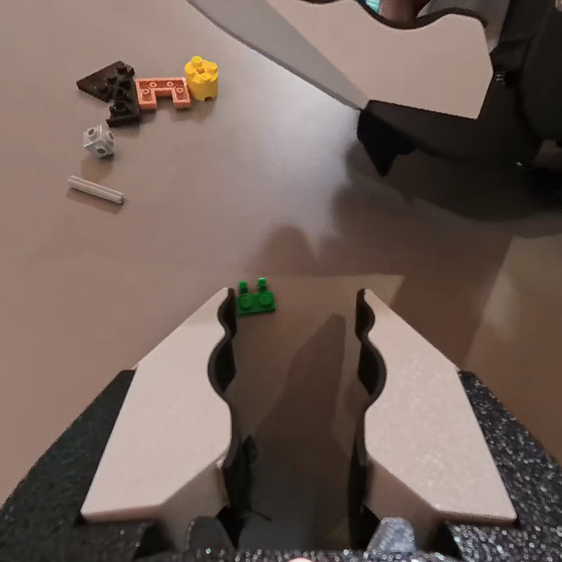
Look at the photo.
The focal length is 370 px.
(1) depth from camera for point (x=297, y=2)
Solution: 10.8 centimetres
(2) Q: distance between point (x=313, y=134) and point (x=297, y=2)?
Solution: 9.7 centimetres
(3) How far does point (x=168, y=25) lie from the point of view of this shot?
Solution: 22.4 centimetres
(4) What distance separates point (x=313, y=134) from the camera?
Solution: 20.4 centimetres
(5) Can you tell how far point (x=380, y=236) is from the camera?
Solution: 18.1 centimetres
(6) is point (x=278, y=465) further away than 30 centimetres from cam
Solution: No
